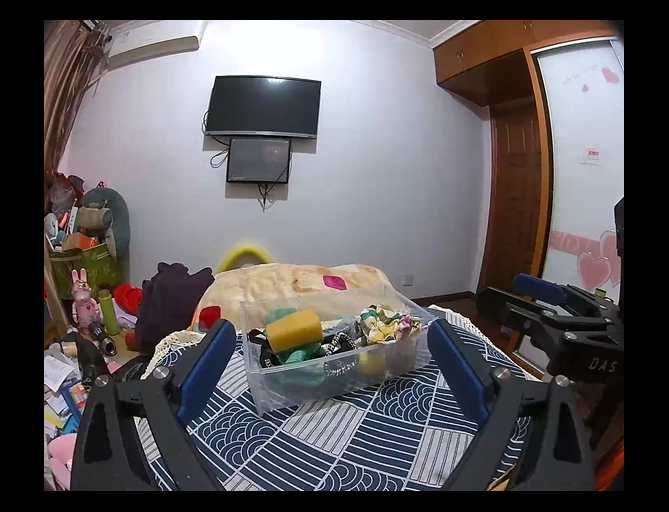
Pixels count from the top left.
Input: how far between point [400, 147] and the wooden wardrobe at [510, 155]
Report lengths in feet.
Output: Somewhere around 3.7 feet.
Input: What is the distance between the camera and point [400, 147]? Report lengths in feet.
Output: That's 5.6 feet.
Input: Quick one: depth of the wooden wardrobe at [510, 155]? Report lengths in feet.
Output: Maybe 5.6 feet.
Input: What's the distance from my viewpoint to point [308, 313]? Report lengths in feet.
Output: Its depth is about 1.0 feet.
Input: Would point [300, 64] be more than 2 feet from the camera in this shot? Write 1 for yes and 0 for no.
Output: 1
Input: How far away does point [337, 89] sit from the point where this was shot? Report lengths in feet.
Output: It's 4.8 feet away.
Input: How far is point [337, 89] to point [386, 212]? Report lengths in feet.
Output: Looks like 3.3 feet.
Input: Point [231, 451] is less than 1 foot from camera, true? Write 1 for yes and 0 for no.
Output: 1
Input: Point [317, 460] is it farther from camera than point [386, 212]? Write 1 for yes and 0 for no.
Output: 0
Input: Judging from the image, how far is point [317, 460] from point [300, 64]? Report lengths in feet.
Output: The distance is about 6.4 feet.
